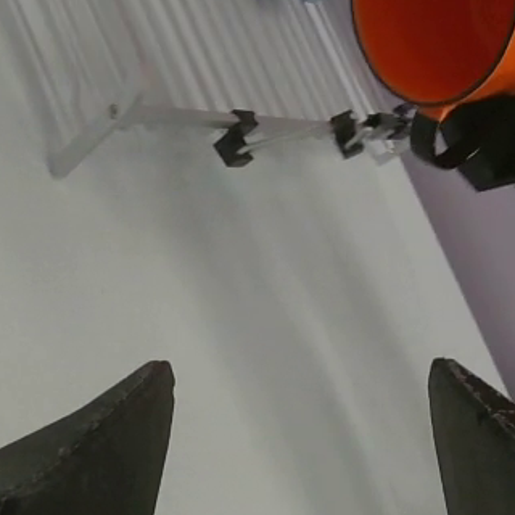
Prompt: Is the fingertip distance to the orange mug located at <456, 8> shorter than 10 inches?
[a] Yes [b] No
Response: a

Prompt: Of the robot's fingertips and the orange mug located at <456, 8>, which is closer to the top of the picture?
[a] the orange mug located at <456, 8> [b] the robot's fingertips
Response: a

